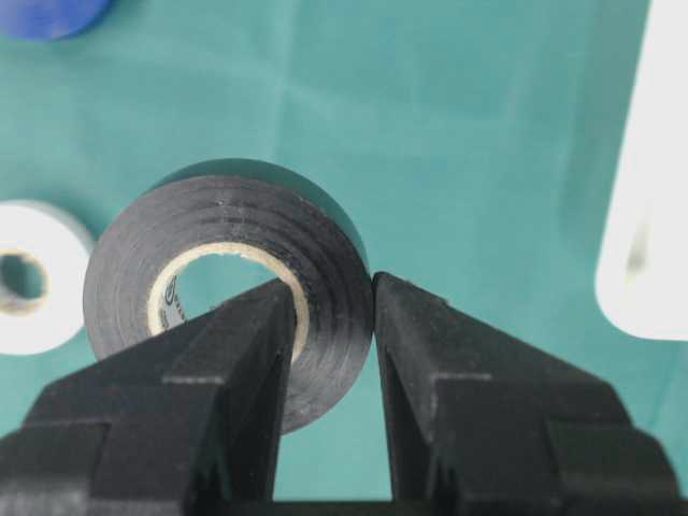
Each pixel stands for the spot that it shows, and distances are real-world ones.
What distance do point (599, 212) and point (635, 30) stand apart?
0.090m

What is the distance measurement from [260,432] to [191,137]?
0.800 ft

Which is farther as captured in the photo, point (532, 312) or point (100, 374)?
point (532, 312)

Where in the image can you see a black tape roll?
[231, 291]

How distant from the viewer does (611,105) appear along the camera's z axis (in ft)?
1.135

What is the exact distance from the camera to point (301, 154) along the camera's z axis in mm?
349

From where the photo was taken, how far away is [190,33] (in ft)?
1.077

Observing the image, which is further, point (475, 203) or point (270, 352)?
point (475, 203)

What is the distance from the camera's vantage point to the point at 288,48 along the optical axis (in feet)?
1.090

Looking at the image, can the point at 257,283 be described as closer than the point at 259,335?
No

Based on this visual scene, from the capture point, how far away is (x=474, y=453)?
0.257ft

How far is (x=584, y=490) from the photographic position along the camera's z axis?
0.077 metres

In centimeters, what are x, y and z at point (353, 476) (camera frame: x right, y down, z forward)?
(0.7, 12.3, 41.2)

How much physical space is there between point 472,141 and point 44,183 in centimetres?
21.5

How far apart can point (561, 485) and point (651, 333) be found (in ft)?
0.975

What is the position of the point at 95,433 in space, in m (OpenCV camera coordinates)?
(-0.028, 0.019, 0.079)

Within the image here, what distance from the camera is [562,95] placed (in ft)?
1.128

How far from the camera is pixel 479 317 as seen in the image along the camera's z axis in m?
0.381
